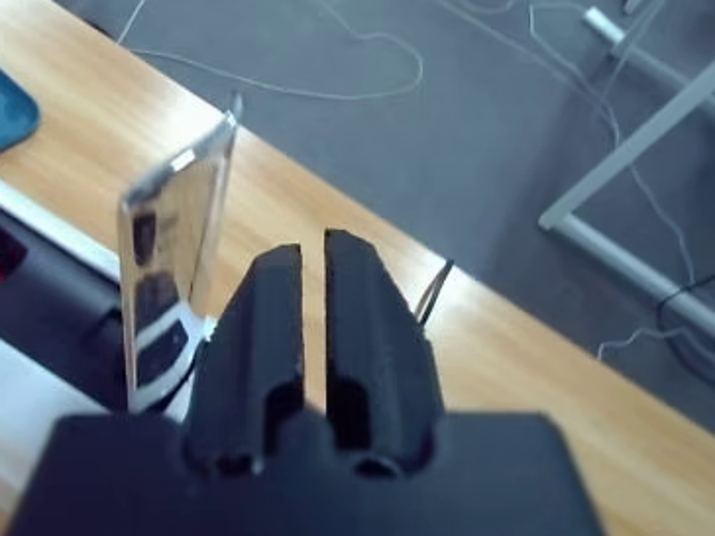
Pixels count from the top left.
more distant: the point at [458, 50] or the point at [511, 297]: the point at [458, 50]
more distant: the point at [607, 38] or the point at [217, 266]: the point at [607, 38]
more distant: the point at [65, 179] or the point at [97, 16]: the point at [97, 16]
